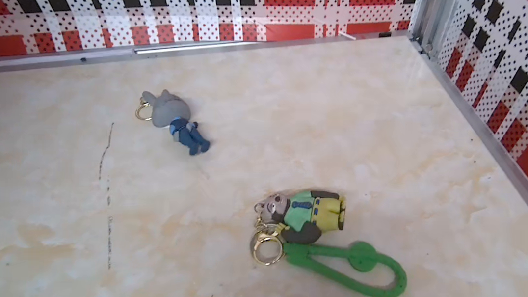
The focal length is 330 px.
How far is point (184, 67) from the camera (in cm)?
38.6
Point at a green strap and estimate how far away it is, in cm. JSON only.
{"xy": [361, 255], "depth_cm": 25.5}
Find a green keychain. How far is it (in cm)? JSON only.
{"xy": [293, 218], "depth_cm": 25.5}
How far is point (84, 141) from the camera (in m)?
0.308
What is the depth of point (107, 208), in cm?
26.8
